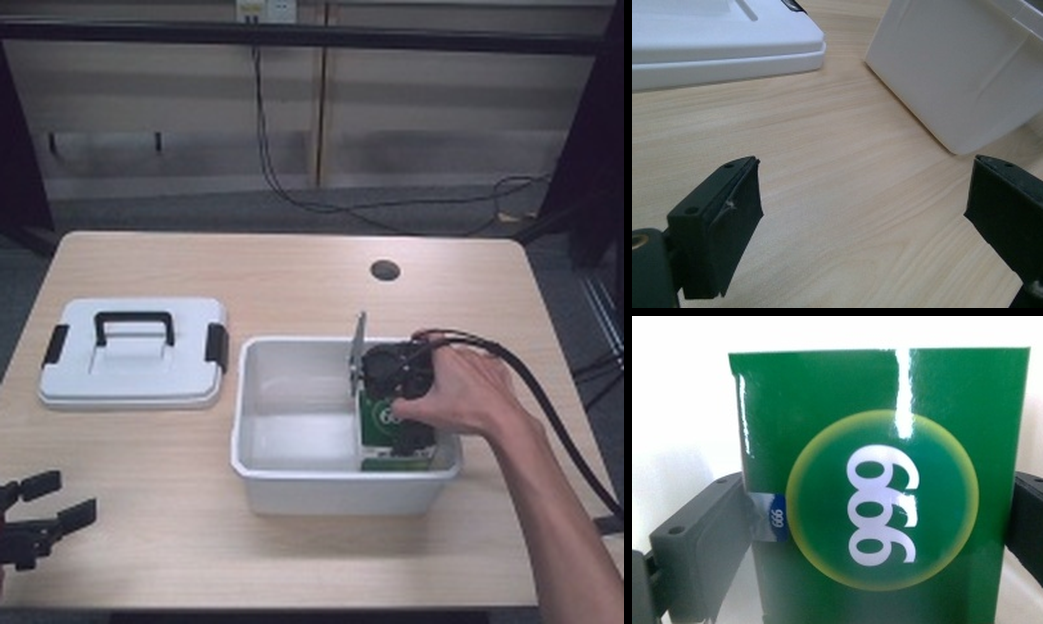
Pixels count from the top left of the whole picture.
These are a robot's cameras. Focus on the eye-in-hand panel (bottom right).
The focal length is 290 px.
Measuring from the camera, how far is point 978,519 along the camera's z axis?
0.08 meters

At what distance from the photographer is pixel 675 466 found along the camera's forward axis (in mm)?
164

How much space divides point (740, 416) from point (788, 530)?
3.3 centimetres

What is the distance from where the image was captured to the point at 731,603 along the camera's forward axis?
185 millimetres

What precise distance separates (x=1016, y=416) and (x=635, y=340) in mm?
173

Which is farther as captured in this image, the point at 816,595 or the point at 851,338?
the point at 851,338

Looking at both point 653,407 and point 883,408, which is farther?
point 653,407

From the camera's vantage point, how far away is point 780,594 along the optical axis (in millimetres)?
86

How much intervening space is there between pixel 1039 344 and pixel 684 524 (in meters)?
0.16

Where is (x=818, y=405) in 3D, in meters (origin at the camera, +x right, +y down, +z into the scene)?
(-0.004, -0.016, 0.070)

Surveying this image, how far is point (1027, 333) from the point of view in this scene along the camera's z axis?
129 mm

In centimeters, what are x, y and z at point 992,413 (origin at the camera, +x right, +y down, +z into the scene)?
(3.8, -1.4, 6.8)

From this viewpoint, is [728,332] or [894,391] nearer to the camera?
[894,391]

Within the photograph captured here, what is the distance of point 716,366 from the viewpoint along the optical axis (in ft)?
0.48

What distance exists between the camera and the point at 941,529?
0.08 metres

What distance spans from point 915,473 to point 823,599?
0.149ft

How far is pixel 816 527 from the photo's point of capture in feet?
0.26
